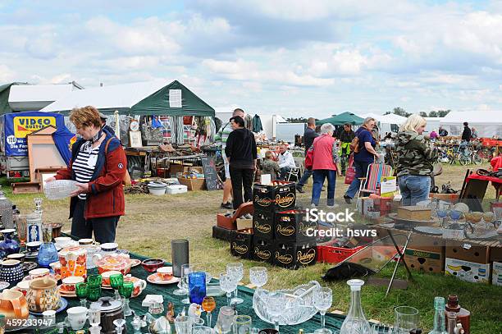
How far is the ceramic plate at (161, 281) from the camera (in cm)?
261.5
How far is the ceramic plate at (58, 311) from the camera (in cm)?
222.5
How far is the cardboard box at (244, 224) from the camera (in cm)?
546.1
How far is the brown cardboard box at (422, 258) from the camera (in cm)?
466.4
